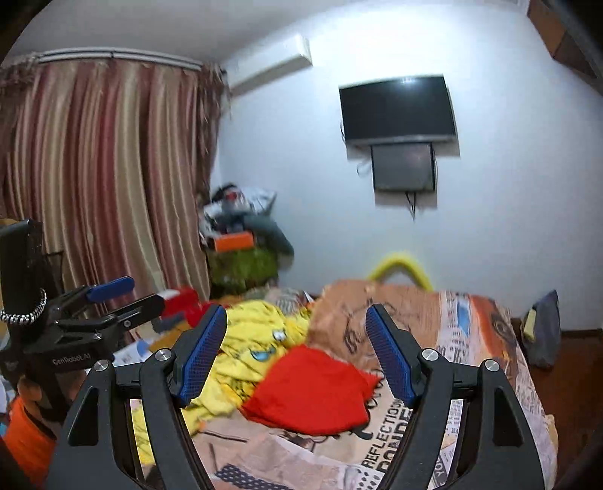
Tell me the distance from the viewpoint to the spot at column 261, row 127.
~5.7 feet

Quick check: how far is the spot at column 223, row 175 from the spot at column 231, row 179?
~0.4 feet

Please identify which of the spot at column 293, row 129 and the spot at column 429, row 156 is nearest the camera.
the spot at column 429, row 156

